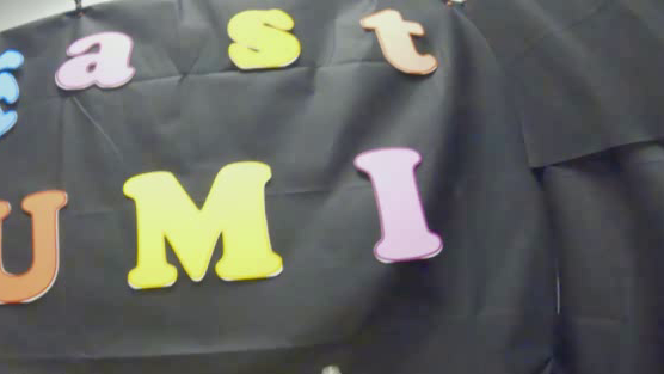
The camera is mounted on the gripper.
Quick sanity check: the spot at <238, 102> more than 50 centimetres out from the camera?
Yes

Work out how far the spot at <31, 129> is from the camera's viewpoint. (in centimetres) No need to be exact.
Along the camera's viewing axis, the spot at <31, 129> is 78 centimetres out.

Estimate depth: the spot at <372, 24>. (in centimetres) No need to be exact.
Seen from the camera, the spot at <372, 24> lies at a depth of 108 centimetres.

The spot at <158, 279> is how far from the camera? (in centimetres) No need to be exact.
The z-distance from the camera to the spot at <158, 279> is 78 centimetres.

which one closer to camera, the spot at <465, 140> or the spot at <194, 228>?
Comparing how far the spot at <465, 140> and the spot at <194, 228> are from the camera, the nearer is the spot at <194, 228>.

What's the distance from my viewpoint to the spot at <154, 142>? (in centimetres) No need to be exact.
From the viewpoint of this photo, the spot at <154, 142> is 88 centimetres away.

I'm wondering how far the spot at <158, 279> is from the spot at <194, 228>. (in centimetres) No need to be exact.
Straight-line distance, the spot at <194, 228> to the spot at <158, 279>: 16 centimetres.

